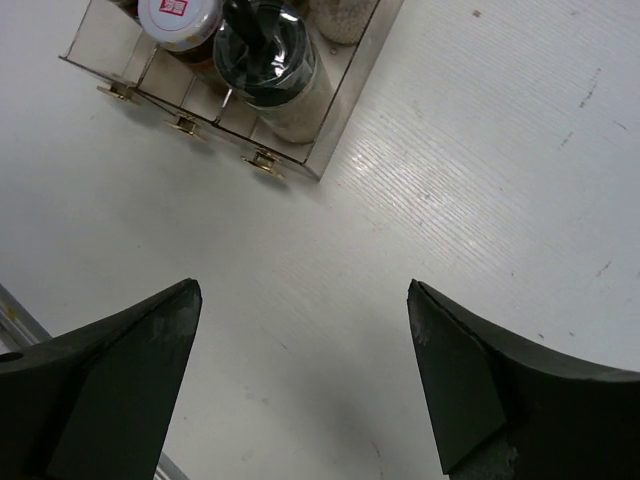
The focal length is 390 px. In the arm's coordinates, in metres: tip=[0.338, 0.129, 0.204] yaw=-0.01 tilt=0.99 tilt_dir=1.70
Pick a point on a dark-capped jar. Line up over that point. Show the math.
Dark-capped jar: pixel (264, 50)
Going straight down, the gripper lands at: (357, 284)
Error right in the image: about -0.042 m
Error up in the image: about 0.140 m
Image right, in the arm's axes = (cos(yaw), sin(yaw)) = (cos(-0.01), sin(-0.01)) = (1.000, -0.010)
Image up, in the arm's axes = (-sin(yaw), cos(yaw)) = (0.010, 1.000)
Move = error right * image right + error up * image up = -0.042 * (1.000, -0.010) + 0.140 * (0.010, 1.000) = (-0.041, 0.140) m
Target = tip + move = (0.338, 0.129) + (-0.041, 0.140) = (0.297, 0.269) m
Length of the move = sqrt((-0.041)^2 + 0.140^2) = 0.146 m
Lined up to begin with (within 0.02 m)? 0.146 >= 0.02, so no
